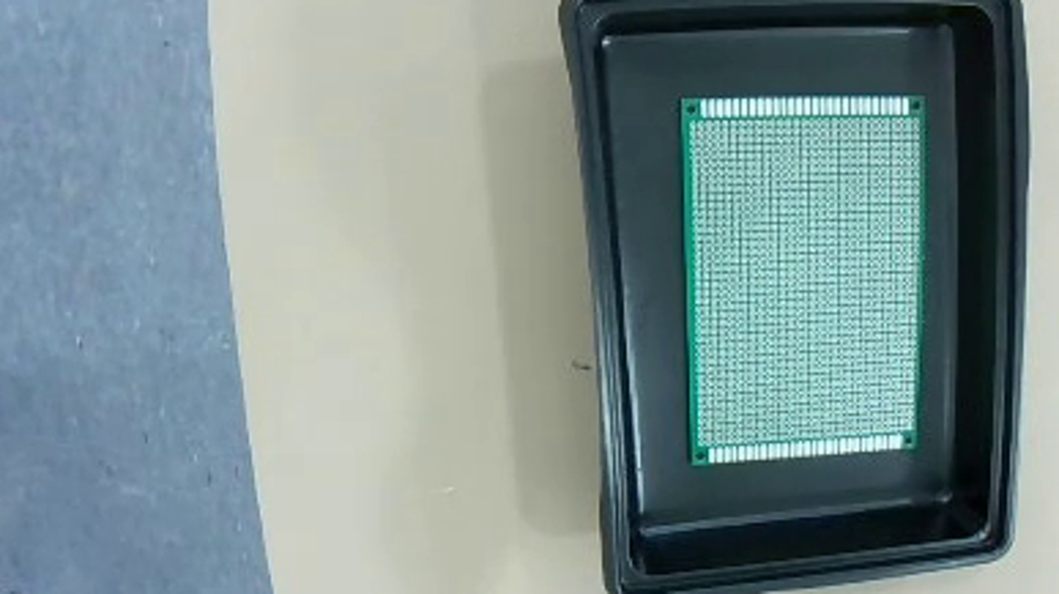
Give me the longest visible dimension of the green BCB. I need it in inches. 4.7 inches
